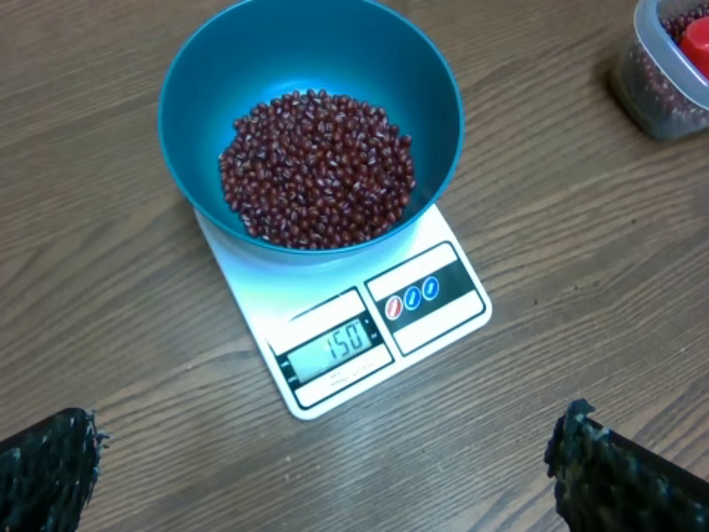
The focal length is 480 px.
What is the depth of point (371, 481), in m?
0.31
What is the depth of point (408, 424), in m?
0.32
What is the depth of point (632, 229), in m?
0.37
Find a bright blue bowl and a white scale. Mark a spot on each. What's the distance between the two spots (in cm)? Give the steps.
Bright blue bowl: at (278, 46), depth ≈ 31.4 cm
White scale: at (350, 316), depth ≈ 31.8 cm
Difference in the image plane ≈ 18.4 cm
Depth difference = 31.8 − 31.4 = 0.4 cm
Total distance = √(difference in the image plane² + depth difference²) = √(18.4² + 0.4²) = 18.4 cm
